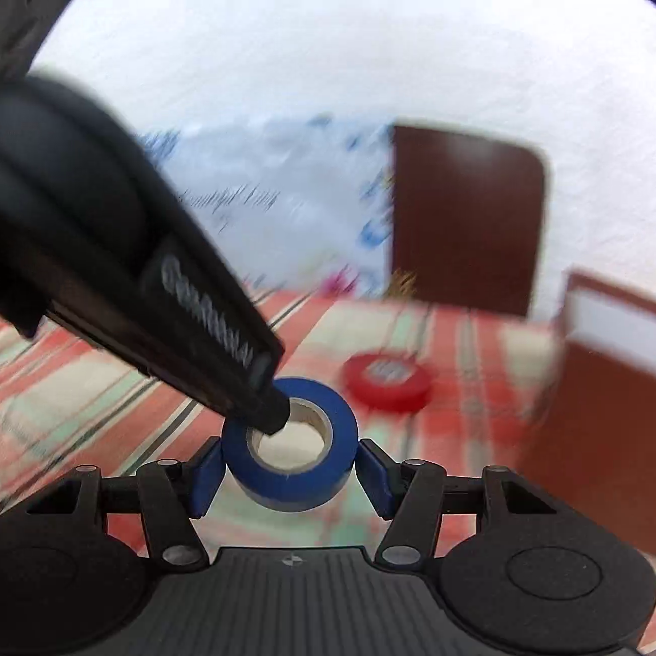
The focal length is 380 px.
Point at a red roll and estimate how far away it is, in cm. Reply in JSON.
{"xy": [386, 381], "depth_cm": 28.3}
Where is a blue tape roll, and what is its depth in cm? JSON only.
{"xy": [280, 490], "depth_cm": 11.0}
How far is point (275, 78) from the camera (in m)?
0.412
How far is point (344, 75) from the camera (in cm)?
38.1
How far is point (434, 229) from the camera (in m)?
0.430
